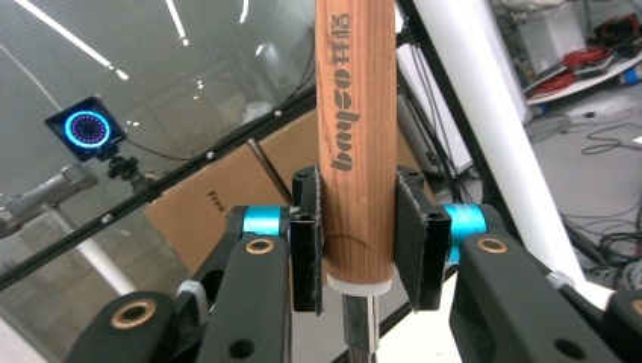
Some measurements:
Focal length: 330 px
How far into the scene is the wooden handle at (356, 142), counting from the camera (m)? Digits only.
0.1

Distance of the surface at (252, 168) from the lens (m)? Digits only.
1.8

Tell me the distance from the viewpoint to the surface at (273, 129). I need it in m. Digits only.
1.9

